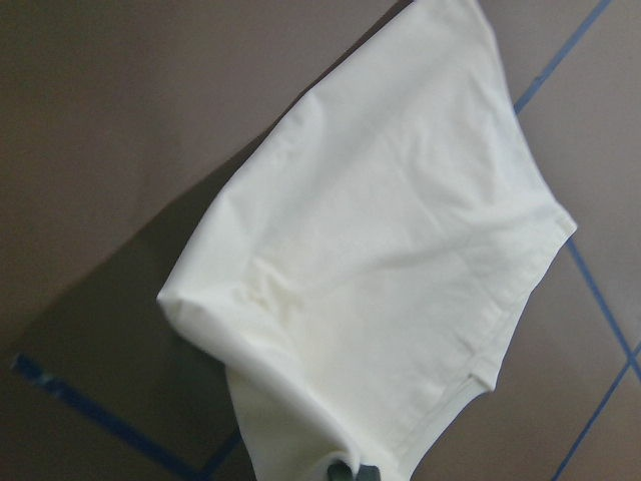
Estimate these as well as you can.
Which is further into the scene, point (624, 278) or point (105, 195)?
=> point (624, 278)
Point (214, 242) nearer to the lens than point (407, 314)? (yes/no)
=> yes
Determine the distance from point (624, 278) to point (105, 195). (Unit: centimeters) Just the number.
=> 58.4
Please estimate how far point (363, 169) lies from point (438, 125). (Unit: centimeters) Just the number.
=> 9.1
Next: depth of point (499, 297) minus depth of point (363, 169). (Unit: centimeters) Just the number.
=> 8.1
What's the depth of point (438, 125) in this frame in centimeters? Just the number.
=> 41.4
